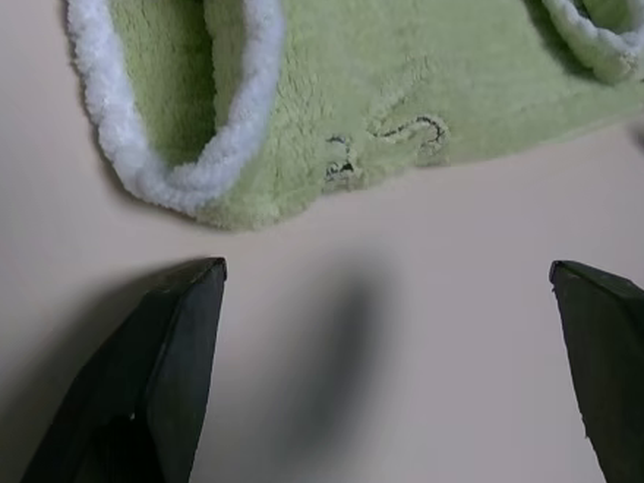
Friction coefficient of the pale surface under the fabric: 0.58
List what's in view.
A green fuzzy fabric item with whitish trim and dark stitching, a pale flat surface, and two dark gripper fingers.

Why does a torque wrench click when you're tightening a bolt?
The click tells you the set torque has been reached, so you know to stop tightening.

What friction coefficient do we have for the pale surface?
0.58

Do you think the spot at (103, 188) or the small dark motif near (431, 125) is closer to the camera?
The spot at (103, 188).

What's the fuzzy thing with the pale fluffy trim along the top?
It looks like a soft green plush fabric item, possibly a slipper or a folded towel-like piece.

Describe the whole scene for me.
Two dark gripper fingers reach in from the lower left and right over a plain pale surface. A light green plush item with fluffy whitish edging and some dark stitched marks lies across the top, running out of frame. Soft shadows fall on the surface, and the space between the fingers looks empty.

